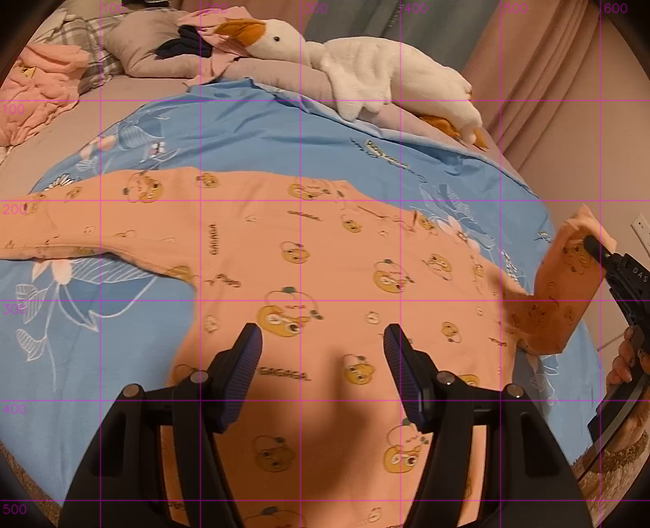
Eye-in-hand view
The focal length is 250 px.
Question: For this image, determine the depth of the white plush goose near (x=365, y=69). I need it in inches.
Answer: Around 18.1 in.

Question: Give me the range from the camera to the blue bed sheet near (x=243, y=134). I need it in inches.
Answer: Around 11.9 in.

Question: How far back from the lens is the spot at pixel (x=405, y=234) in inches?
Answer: Around 11.8 in.

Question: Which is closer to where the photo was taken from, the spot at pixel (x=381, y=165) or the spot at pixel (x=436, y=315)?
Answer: The spot at pixel (x=436, y=315).

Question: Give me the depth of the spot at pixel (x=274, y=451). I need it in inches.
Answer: Around 4.6 in.

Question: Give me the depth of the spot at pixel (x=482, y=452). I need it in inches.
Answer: Around 5.8 in.

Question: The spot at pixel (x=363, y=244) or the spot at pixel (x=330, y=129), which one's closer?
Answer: The spot at pixel (x=363, y=244).

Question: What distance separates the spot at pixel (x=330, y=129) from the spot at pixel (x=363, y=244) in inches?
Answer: Around 11.4 in.

